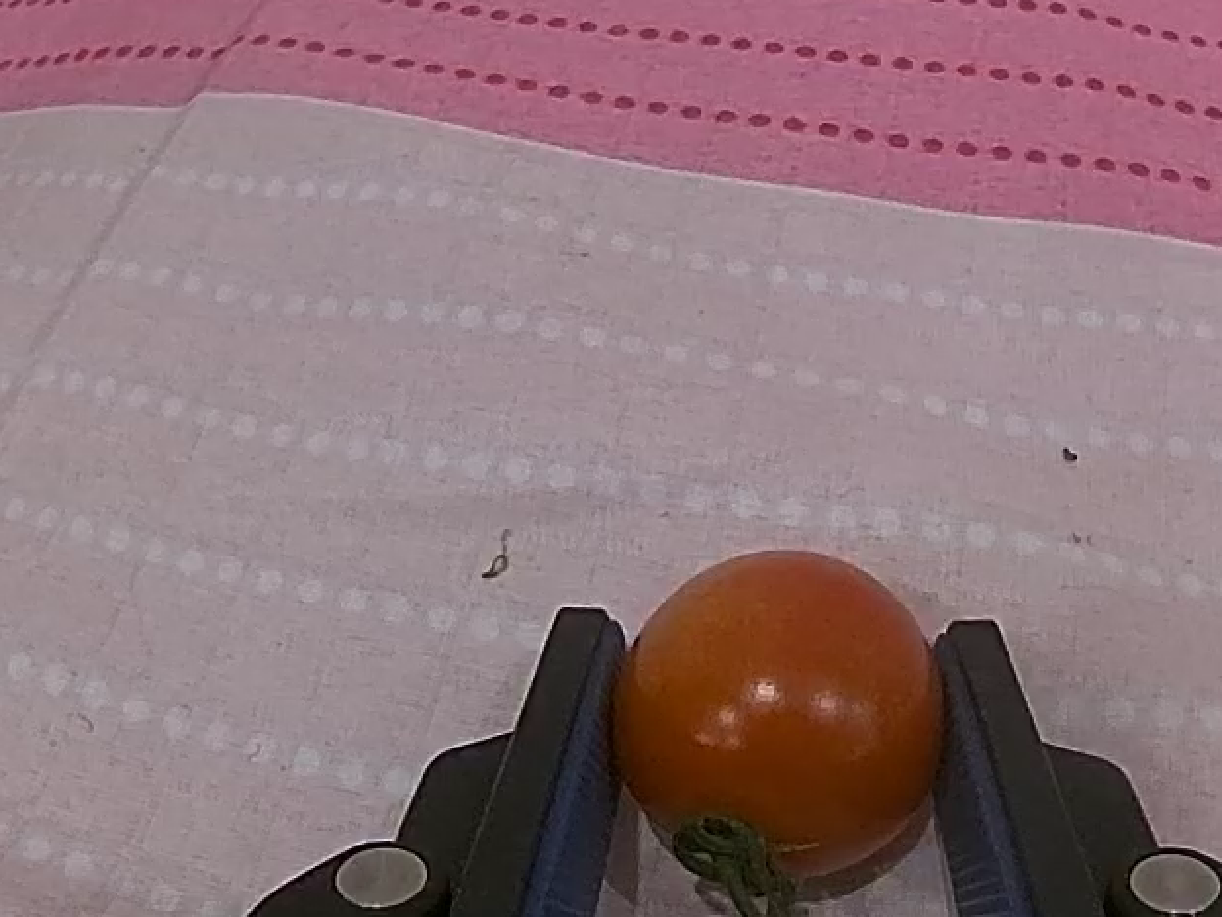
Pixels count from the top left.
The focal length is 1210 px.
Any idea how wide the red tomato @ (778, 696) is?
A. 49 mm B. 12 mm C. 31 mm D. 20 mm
C.
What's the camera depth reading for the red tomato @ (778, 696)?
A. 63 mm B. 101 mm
B.
